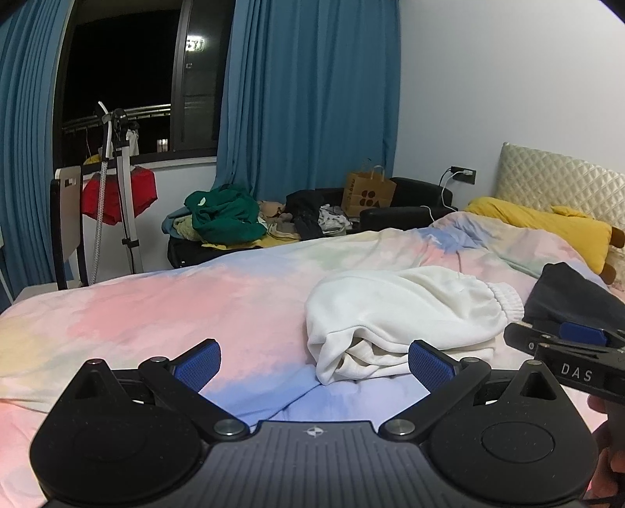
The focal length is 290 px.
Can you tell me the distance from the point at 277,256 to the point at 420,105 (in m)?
1.75

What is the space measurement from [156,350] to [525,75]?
1.93m

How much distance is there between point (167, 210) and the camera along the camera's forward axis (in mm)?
1607

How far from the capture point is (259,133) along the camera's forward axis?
5.401 ft

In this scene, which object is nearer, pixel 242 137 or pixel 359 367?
pixel 359 367

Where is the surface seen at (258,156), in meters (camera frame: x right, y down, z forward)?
(-0.350, -0.702, 1.703)

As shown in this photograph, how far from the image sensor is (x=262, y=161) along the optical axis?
1.73 metres

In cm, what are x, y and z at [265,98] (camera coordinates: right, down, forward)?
(-29.9, -104.7, 155.2)

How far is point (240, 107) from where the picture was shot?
1.50 m

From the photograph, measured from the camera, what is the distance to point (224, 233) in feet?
4.35

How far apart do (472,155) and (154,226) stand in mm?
2004

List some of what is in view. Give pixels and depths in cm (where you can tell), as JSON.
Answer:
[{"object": "folded white garment", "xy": [402, 312], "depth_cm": 46.5}, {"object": "pastel tie-dye bedspread", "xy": [156, 312]}]

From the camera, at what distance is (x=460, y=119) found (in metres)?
1.51

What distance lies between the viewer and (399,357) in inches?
17.19

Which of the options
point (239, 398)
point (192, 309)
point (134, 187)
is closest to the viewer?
point (239, 398)

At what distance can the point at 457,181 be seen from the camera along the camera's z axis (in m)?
1.66

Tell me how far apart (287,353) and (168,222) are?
1309 mm

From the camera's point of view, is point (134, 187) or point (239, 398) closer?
point (239, 398)
